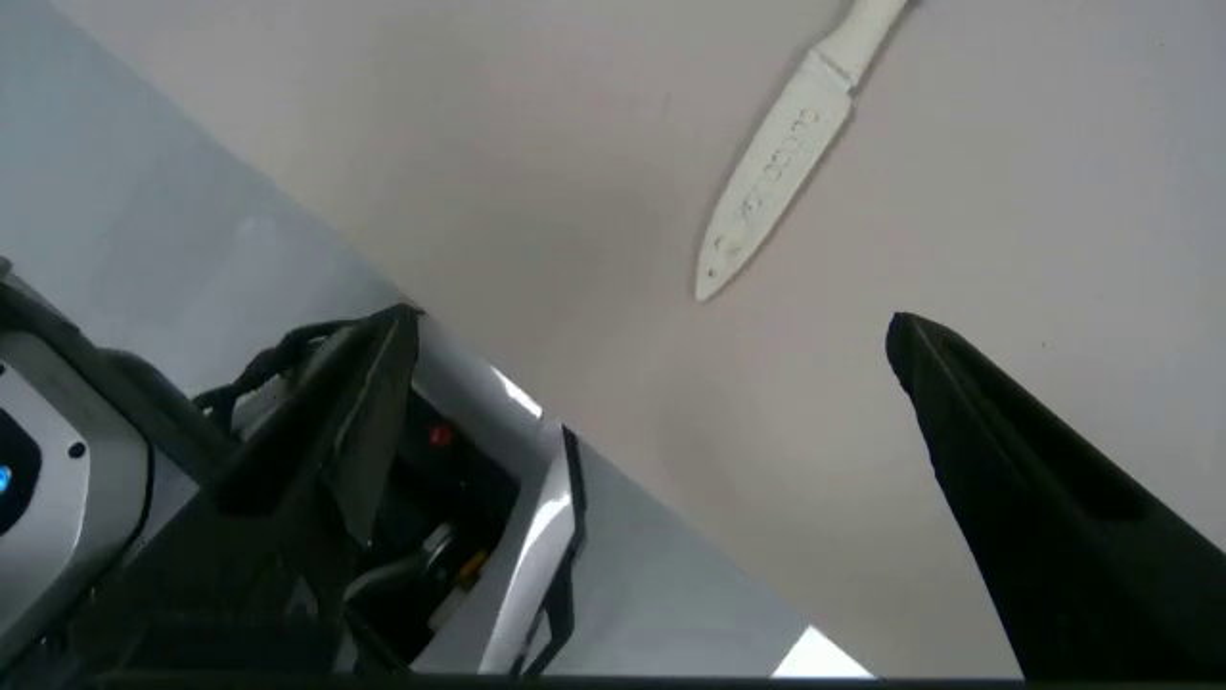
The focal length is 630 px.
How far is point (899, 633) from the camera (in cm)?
25.1
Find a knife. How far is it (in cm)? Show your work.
Pixel: (811, 112)
Edges: (760, 124), (817, 160)
Apparent size = √((817 − 760)² + (160 − 124)²) = 67 px
True size ≈ 3.1 cm
Distance = focal length × true size ÷ apparent size = 630 × 3.1 ÷ 67 = 29.1 cm
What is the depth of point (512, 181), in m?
0.300
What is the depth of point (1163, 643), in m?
0.063
